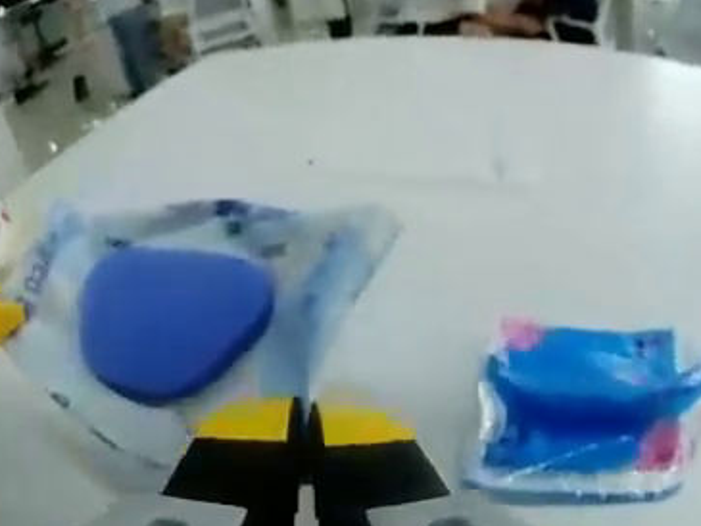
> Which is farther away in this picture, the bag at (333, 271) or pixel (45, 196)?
Pixel (45, 196)
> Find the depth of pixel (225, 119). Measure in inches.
22.0 in
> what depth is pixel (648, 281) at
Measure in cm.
24.8 cm
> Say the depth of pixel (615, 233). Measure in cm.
29.0 cm
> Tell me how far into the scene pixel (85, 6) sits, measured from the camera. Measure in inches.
134.5 in
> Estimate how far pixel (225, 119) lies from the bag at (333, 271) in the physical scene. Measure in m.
0.491 m
